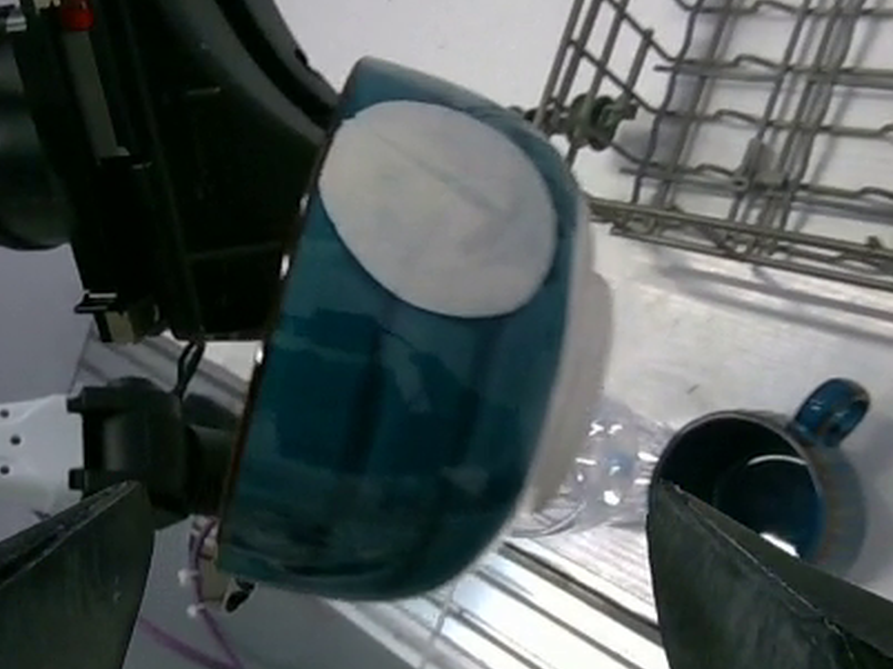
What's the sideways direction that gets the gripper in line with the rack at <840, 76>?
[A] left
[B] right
B
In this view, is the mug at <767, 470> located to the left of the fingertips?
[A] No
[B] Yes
A
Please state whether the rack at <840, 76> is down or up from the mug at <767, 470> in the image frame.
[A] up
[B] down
A
